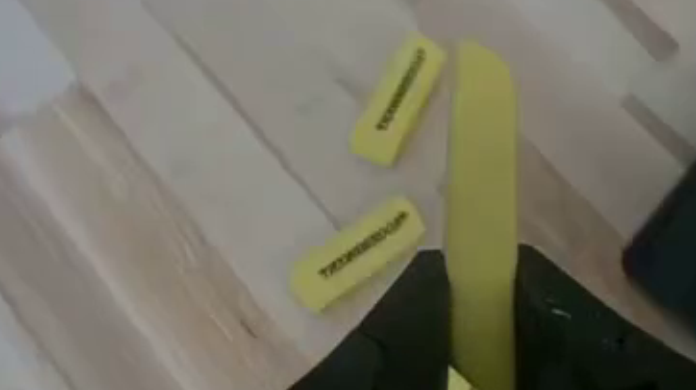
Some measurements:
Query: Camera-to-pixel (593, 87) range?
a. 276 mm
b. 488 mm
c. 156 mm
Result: a
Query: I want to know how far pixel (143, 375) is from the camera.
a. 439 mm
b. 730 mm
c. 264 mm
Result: c
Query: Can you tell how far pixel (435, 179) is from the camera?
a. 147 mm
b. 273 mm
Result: b
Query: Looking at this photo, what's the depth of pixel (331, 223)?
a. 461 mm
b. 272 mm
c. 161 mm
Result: b
